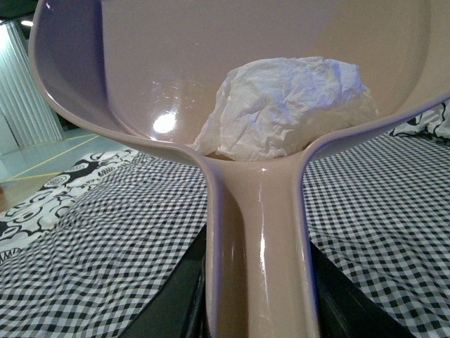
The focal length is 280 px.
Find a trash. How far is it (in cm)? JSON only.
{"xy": [288, 105], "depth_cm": 11.2}
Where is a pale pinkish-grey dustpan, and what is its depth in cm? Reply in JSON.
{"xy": [141, 63], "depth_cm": 19.2}
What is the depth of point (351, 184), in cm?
79.2
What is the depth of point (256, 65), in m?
0.13
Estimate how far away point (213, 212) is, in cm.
8.1
